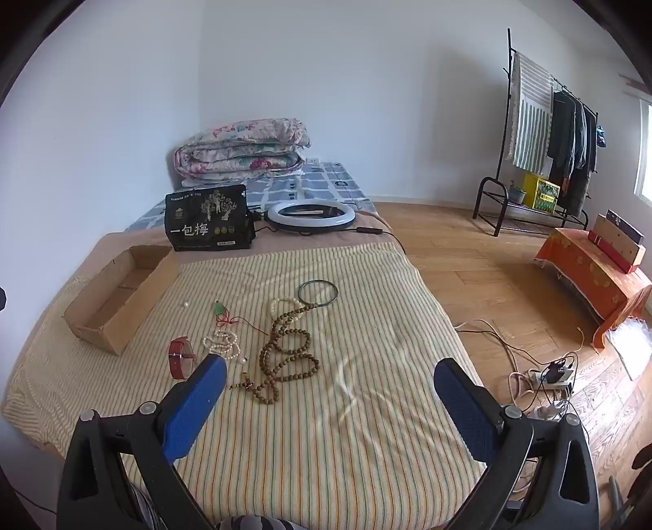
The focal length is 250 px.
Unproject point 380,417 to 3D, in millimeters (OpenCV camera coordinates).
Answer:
(62, 160, 265)

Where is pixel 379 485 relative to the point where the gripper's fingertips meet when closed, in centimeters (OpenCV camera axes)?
(5.2, 17.5, 6.6)

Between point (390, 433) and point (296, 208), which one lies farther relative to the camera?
point (296, 208)

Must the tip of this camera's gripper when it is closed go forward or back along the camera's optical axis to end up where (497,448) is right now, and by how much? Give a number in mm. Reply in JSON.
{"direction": "back", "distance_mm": 80}

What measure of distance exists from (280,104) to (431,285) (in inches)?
58.46

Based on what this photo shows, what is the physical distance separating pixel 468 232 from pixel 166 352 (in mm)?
1750

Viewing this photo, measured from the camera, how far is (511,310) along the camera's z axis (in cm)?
88.6

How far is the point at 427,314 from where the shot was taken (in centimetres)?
40.9

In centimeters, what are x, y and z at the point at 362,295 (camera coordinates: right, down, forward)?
(6.2, 2.2, 44.4)

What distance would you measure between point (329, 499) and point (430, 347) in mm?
256

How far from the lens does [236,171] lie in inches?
46.41

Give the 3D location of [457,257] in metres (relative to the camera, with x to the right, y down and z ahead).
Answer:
(0.700, -0.137, 1.225)

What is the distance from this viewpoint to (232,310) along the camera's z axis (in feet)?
1.325

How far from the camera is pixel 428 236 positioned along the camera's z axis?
1.420 metres

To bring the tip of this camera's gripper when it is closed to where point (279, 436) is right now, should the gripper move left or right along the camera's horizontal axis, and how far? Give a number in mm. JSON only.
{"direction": "left", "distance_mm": 56}

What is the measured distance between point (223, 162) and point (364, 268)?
42.50 inches

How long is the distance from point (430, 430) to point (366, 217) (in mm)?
627

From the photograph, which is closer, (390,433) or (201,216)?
(390,433)

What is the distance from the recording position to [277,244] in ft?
1.947

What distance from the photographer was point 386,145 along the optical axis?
63.23 inches

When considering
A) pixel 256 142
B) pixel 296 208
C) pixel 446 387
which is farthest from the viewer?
pixel 256 142

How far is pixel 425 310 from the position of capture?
16.49 inches

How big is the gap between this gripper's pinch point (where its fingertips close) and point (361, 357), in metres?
0.219

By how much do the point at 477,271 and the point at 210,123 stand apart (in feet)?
6.328

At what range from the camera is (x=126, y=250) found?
0.457 m

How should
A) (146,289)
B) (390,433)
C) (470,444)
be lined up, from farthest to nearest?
(146,289)
(390,433)
(470,444)

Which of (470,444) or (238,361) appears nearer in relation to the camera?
(470,444)
